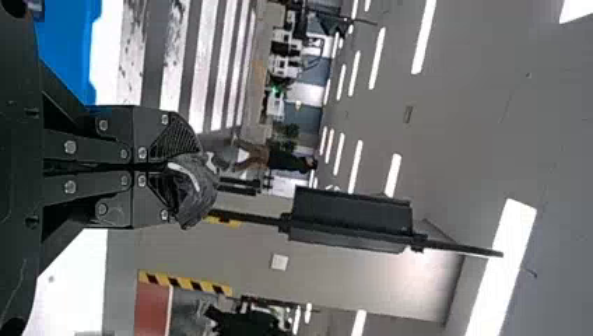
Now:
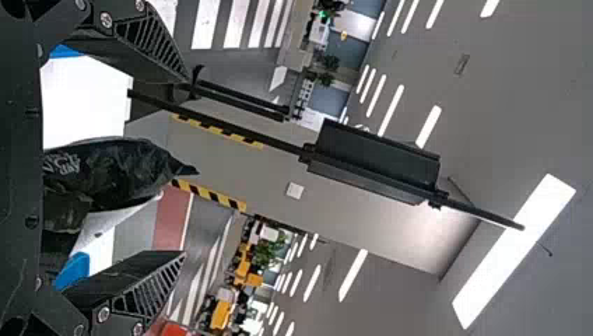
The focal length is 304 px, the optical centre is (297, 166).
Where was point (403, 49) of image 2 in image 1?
[353, 109]
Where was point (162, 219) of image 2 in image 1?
[141, 323]
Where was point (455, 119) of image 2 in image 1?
[414, 164]
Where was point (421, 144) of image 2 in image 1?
[390, 193]
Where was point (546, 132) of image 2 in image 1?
[494, 162]
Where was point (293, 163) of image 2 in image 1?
[272, 235]
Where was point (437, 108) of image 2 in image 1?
[396, 156]
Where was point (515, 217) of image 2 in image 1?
[493, 246]
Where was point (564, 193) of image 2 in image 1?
[528, 215]
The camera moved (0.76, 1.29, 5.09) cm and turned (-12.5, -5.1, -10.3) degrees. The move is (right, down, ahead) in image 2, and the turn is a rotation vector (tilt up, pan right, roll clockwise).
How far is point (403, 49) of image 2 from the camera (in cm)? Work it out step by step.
Same point in image 1: (353, 109)
Lens distortion: small
With the camera's turn undone = (353, 109) rotated by (12.5, 5.1, 10.3) degrees = (403, 49)
Shift in x = 403 - 403 = 0 px, too small to triangulate
Depth: about 701.8 cm
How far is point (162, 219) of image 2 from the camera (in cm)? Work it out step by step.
Same point in image 1: (141, 323)
Lens distortion: small
With the camera's turn undone = (141, 323) rotated by (12.5, 5.1, 10.3) degrees = (166, 218)
Shift in x = 166 - 162 = 4 px, too small to triangulate
Depth: about 321.4 cm
